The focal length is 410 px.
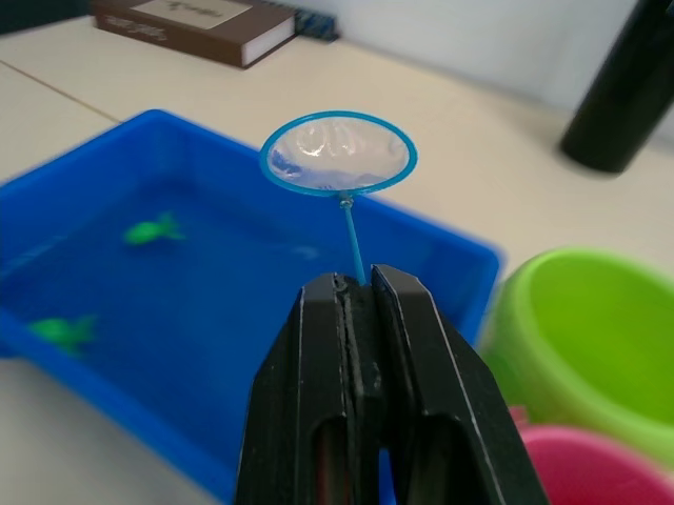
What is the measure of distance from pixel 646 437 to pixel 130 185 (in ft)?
1.130

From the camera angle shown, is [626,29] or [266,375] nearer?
[266,375]

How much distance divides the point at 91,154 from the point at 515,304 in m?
0.283

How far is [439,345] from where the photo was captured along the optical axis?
0.065m

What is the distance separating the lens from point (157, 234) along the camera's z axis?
29.7cm

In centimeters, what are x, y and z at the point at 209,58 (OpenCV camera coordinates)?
(-17.5, -25.8, 55.3)

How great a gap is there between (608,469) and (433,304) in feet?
0.423

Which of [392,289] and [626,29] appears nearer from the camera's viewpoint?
[392,289]

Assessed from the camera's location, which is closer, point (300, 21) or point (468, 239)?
point (468, 239)

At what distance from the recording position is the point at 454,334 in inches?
2.67

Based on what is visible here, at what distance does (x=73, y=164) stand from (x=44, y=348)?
143mm

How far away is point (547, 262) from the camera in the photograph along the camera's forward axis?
21.1cm

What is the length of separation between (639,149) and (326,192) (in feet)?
1.373

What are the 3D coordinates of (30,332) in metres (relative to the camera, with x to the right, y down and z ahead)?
(-0.141, 0.038, 0.185)

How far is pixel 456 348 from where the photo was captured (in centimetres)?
6.5

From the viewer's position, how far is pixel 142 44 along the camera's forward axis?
57.2 cm

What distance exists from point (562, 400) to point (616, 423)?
1.9cm

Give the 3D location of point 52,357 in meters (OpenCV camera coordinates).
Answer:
(-0.125, 0.047, 0.178)

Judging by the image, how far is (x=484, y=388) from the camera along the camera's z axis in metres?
0.061

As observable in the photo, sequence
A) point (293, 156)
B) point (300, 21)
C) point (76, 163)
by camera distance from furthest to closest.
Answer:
point (300, 21)
point (76, 163)
point (293, 156)

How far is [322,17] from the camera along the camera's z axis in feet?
2.038

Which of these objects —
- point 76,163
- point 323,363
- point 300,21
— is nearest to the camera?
point 323,363

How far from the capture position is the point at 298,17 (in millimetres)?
629
